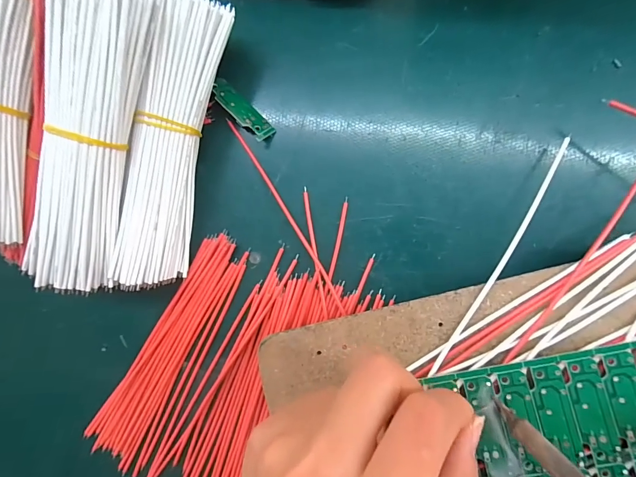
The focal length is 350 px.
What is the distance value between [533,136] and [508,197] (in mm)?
34

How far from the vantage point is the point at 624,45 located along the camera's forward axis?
0.598ft

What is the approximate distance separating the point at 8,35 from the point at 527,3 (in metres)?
0.261

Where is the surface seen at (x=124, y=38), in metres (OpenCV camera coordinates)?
(-0.089, -0.092, 0.162)

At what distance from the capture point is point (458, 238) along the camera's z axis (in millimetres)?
192

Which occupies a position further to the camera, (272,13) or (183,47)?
(272,13)

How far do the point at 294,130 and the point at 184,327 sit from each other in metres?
0.133

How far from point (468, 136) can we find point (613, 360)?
122 mm

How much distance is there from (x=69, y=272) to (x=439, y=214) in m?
0.196

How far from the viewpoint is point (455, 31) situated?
0.193 m

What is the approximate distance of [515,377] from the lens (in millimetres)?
151

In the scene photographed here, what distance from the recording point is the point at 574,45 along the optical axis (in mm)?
185

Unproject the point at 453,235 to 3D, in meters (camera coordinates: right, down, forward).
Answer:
(0.074, -0.002, 0.192)

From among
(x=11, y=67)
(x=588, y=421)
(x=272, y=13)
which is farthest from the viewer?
(x=272, y=13)

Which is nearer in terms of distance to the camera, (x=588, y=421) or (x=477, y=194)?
(x=588, y=421)

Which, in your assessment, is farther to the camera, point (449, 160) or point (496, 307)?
point (449, 160)

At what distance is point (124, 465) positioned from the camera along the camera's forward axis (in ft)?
0.701

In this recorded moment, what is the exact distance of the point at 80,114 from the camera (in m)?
0.160

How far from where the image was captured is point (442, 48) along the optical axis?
0.633 feet

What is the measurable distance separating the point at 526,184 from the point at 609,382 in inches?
3.85

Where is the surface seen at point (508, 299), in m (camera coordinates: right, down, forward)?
(0.089, 0.029, 0.164)

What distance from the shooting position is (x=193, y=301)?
20.9 centimetres

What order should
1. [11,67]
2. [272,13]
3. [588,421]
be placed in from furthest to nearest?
[272,13]
[11,67]
[588,421]
